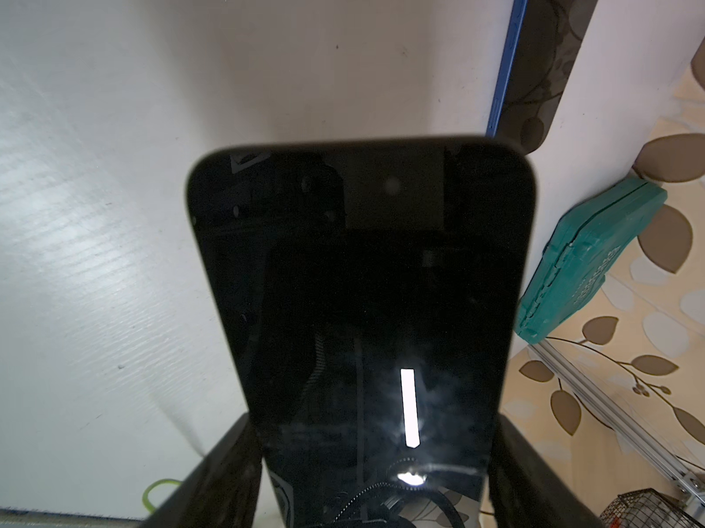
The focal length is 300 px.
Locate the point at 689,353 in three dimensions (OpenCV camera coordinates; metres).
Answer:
(0.594, 0.147, 0.474)

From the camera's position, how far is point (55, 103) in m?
0.100

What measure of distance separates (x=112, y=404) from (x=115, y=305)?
7.1 centimetres

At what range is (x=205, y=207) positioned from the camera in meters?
0.074

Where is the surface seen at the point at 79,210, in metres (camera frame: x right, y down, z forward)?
(-0.103, -0.019, 0.120)

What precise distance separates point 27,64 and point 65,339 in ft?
0.360

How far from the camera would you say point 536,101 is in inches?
8.17

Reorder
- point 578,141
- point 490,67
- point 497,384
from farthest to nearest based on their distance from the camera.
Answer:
point 578,141 → point 490,67 → point 497,384

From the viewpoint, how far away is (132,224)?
13.2cm

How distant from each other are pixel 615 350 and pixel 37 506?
871mm

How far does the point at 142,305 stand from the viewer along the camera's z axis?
0.156 m

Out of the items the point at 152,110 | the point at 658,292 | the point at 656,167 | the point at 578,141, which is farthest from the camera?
the point at 658,292

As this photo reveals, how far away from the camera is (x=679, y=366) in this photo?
1.628 feet

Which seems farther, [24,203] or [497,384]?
[24,203]

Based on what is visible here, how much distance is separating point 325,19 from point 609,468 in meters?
0.933

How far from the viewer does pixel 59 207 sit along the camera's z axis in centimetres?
11.7

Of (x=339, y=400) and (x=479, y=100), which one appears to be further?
(x=479, y=100)

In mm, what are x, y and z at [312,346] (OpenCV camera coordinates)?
(-11, 21, 82)

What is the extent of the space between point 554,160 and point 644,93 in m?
0.145

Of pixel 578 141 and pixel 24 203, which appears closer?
pixel 24 203

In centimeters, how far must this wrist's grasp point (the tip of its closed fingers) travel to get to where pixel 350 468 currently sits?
1.4

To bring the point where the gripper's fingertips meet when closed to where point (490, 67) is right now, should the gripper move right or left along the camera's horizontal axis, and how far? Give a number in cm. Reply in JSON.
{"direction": "right", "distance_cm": 8.0}

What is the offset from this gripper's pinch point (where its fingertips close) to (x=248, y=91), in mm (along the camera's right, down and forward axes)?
(-49, -115, 27)

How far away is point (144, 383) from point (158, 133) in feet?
0.464

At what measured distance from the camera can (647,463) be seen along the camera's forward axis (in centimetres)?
61.2

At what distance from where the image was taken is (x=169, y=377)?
192 mm

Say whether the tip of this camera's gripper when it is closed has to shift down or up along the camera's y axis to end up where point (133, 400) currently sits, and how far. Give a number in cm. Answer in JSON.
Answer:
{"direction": "down", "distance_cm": 2.7}
